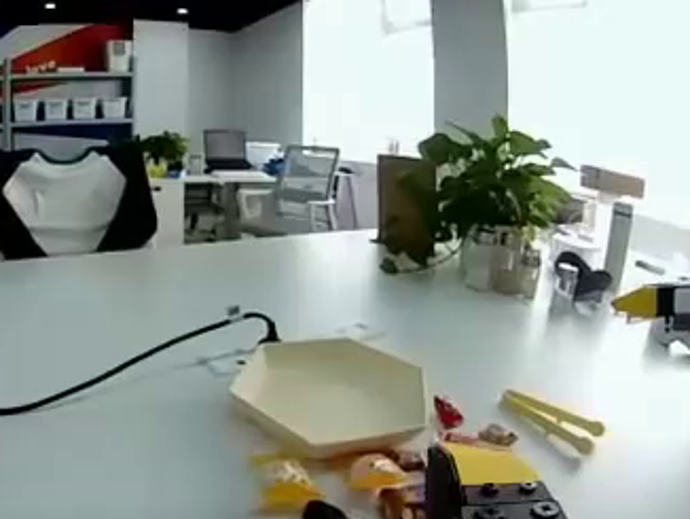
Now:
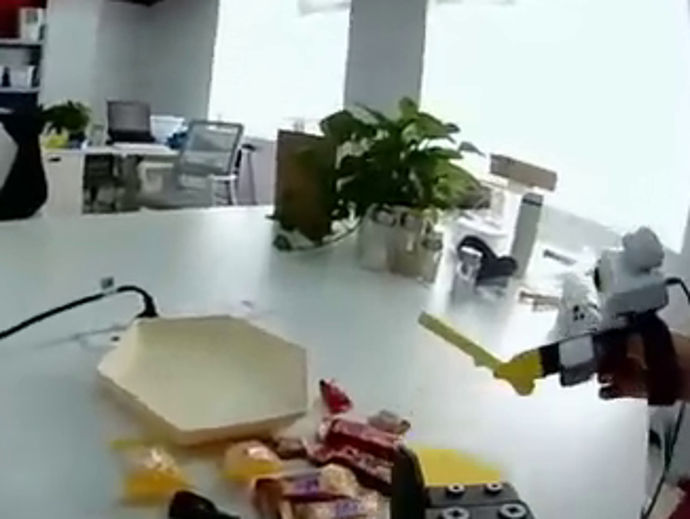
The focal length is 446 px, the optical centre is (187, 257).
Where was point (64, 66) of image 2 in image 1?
[156, 96]
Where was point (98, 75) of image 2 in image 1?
[191, 104]
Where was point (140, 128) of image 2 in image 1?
[237, 155]
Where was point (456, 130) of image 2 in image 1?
[547, 146]
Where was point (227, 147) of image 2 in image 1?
[324, 171]
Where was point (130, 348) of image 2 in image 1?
[258, 371]
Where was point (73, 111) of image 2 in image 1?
[169, 141]
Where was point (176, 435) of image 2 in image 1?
[309, 449]
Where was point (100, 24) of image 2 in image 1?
[188, 53]
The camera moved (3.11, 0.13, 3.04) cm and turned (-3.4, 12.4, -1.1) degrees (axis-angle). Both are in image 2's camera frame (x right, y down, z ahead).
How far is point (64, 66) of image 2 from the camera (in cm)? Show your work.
Same point in image 1: (156, 96)
Lens distortion: too large to triangulate
Estimated depth ≈ 449.5 cm
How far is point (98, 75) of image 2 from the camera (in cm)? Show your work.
Same point in image 1: (191, 104)
Lens distortion: too large to triangulate
Estimated depth ≈ 486.4 cm
